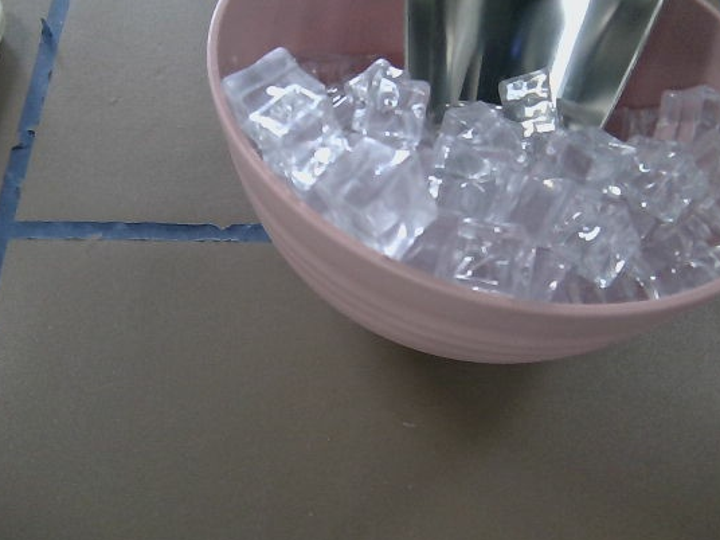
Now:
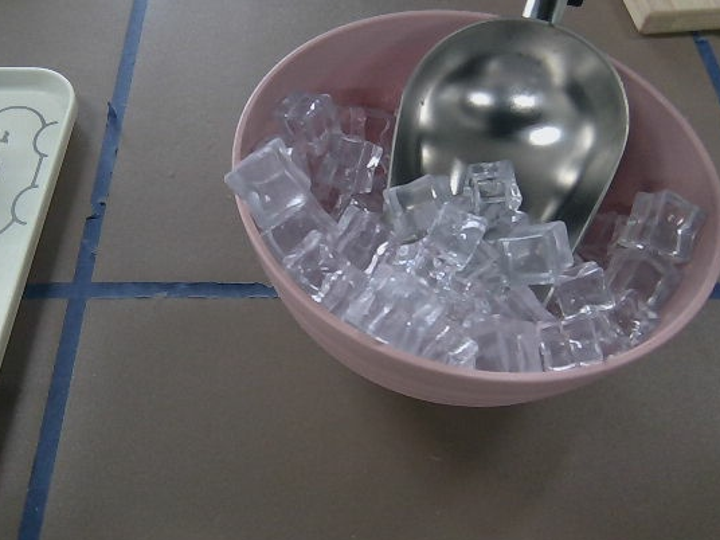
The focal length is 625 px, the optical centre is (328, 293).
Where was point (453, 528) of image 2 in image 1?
[427, 504]
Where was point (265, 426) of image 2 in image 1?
[212, 387]
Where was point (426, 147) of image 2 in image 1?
moved
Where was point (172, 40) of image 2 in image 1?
out of view
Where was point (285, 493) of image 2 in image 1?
[233, 464]
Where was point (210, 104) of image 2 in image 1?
[160, 23]
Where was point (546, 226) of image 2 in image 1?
moved
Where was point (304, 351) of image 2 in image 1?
[260, 301]
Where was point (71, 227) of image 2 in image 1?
out of view
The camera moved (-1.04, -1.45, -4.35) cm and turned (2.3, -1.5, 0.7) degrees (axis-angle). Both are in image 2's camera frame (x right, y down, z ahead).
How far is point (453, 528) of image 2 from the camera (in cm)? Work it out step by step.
In image 1: (427, 504)
Lens distortion: small
With the camera's turn undone = (427, 504) rotated by (-2.3, 1.5, -0.7) degrees = (448, 532)
Shift in x = 448 − 453 = -5 px, too small to triangulate
Estimated depth ≈ 28.5 cm
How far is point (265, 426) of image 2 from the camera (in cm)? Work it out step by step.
In image 1: (212, 387)
Lens distortion: small
With the camera's turn undone = (212, 387) rotated by (-2.3, 1.5, -0.7) degrees = (229, 414)
Shift in x = 229 − 265 = -36 px
Pixels from centre = 229 − 328 = -99 px
Depth = (focal length × move right − pixels from centre × move ahead) ÷ shift = (625 × (-1.04) − (-99) × (-4.35)) ÷ (-36) = (-650 − 430.65) ÷ (-36) = -1080.65 ÷ (-36) = 30.0 cm
